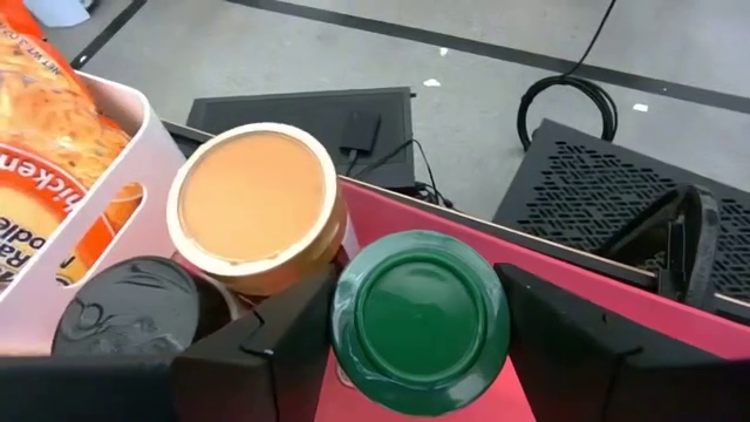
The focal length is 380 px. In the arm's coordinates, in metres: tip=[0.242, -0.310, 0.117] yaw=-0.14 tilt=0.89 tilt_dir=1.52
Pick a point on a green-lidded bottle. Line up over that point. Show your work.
Green-lidded bottle: at (421, 319)
Where the gripper would land: (413, 277)
Error right in the picture: about 0.002 m
Error up in the picture: about -0.015 m
Picture right, in the arm's axes = (cos(yaw), sin(yaw)) = (cos(-0.14), sin(-0.14)) = (0.990, -0.140)
Picture up, in the arm's axes = (-sin(yaw), cos(yaw)) = (0.140, 0.990)
Move = error right * picture right + error up * picture up = 0.002 * (0.990, -0.140) + (-0.015) * (0.140, 0.990) = (0.000, -0.015) m
Target = tip + move = (0.242, -0.310) + (0.000, -0.015) = (0.242, -0.325) m
Distance to move = sqrt(0.000^2 + (-0.015)^2) = 0.015 m
Lined up before moving (within 0.02 m)? 0.015 < 0.02, so yes
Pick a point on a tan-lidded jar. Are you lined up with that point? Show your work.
Tan-lidded jar: at (256, 209)
Where the gripper would land: (413, 277)
Error right in the picture: about -0.050 m
Error up in the picture: about 0.025 m
Picture right, in the arm's axes = (cos(yaw), sin(yaw)) = (cos(-0.14), sin(-0.14)) = (0.990, -0.140)
Picture up, in the arm's axes = (-sin(yaw), cos(yaw)) = (0.140, 0.990)
Move = error right * picture right + error up * picture up = -0.050 * (0.990, -0.140) + 0.025 * (0.140, 0.990) = (-0.046, 0.032) m
Target = tip + move = (0.242, -0.310) + (-0.046, 0.032) = (0.196, -0.278) m
Distance to move = sqrt((-0.046)^2 + 0.032^2) = 0.056 m
Lined up (within 0.02 m)? 0.056 >= 0.02, so no
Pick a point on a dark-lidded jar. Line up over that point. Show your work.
Dark-lidded jar: at (130, 307)
Where the gripper would land: (413, 277)
Error right in the picture: about -0.083 m
Error up in the picture: about -0.008 m
Picture right, in the arm's axes = (cos(yaw), sin(yaw)) = (cos(-0.14), sin(-0.14)) = (0.990, -0.140)
Picture up, in the arm's axes = (-sin(yaw), cos(yaw)) = (0.140, 0.990)
Move = error right * picture right + error up * picture up = -0.083 * (0.990, -0.140) + (-0.008) * (0.140, 0.990) = (-0.083, 0.004) m
Target = tip + move = (0.242, -0.310) + (-0.083, 0.004) = (0.159, -0.306) m
Distance to move = sqrt((-0.083)^2 + 0.004^2) = 0.083 m
Lined up before moving (within 0.02 m)? 0.083 >= 0.02, so no
